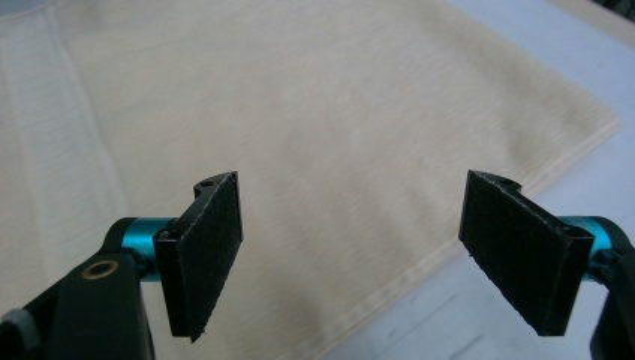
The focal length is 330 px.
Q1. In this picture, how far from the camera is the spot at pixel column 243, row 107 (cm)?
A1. about 22.7 centimeters

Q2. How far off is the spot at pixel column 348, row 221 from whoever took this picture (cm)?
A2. about 18.3 centimeters

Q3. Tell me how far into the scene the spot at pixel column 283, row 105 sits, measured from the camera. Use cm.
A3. about 22.8 centimeters

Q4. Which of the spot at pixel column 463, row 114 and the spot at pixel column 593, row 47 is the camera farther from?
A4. the spot at pixel column 593, row 47

